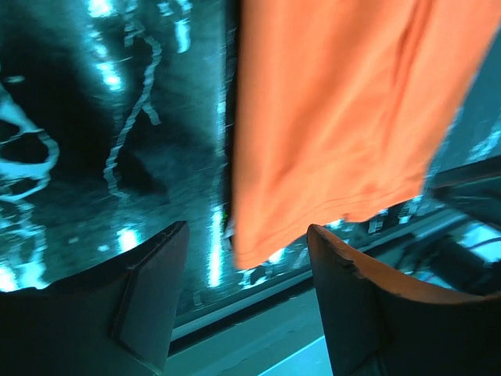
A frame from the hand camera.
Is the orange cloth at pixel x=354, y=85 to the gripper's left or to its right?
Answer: Right
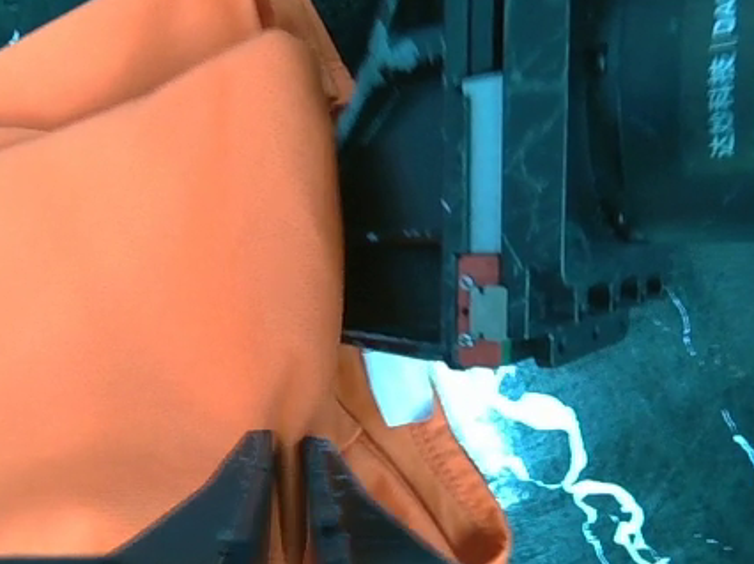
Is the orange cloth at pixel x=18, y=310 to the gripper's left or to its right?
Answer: Left
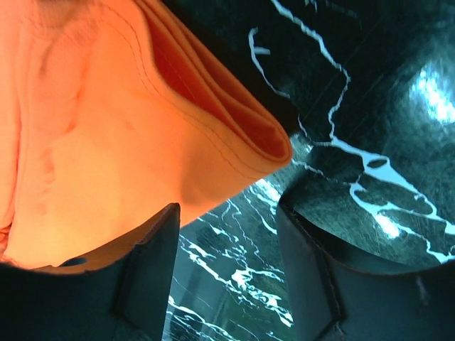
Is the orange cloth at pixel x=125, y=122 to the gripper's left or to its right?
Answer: Left
